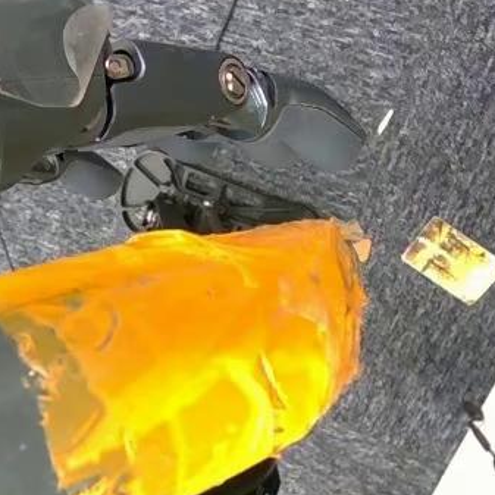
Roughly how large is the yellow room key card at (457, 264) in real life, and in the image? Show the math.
Physical span ~ 8.6 cm
Edges: (418, 237), (489, 286)
Span in pixels = sqrt((489 - 418)**2 + (286 - 237)**2) = 86 px
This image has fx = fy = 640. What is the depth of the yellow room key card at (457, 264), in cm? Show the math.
Distance from the camera = focal length * physical span / span in pixels = 640 * 8.6 / 86 = 64.0 cm
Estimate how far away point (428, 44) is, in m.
0.57
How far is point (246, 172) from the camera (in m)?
0.66
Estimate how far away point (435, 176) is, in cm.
60.6
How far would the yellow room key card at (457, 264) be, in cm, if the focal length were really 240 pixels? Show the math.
Distance from the camera = focal length * physical span / span in pixels = 240 * 8.6 / 86 = 24.0 cm
